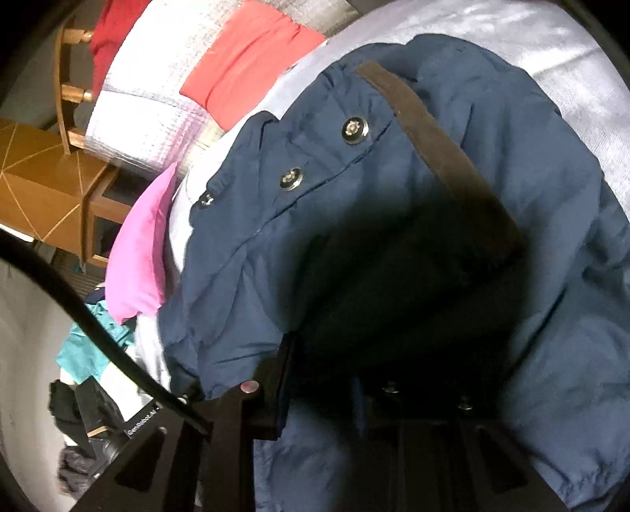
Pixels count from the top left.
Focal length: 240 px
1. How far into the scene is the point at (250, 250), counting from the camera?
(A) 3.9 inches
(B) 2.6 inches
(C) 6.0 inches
(C) 6.0 inches
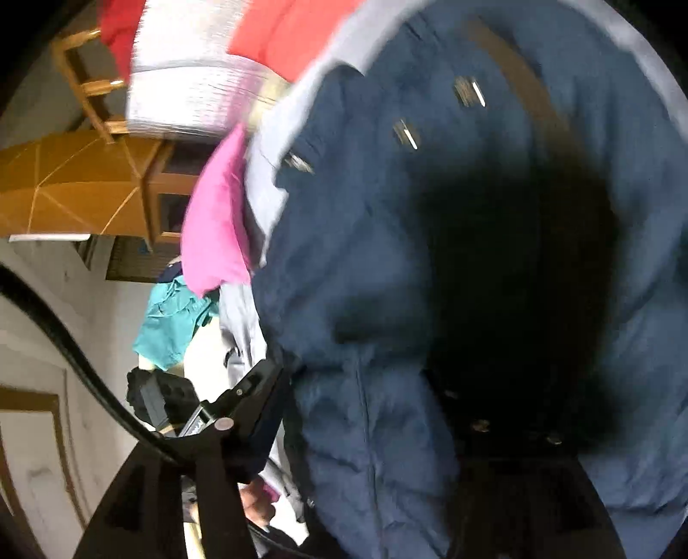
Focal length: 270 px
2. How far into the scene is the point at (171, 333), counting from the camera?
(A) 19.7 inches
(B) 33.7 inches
(B) 33.7 inches
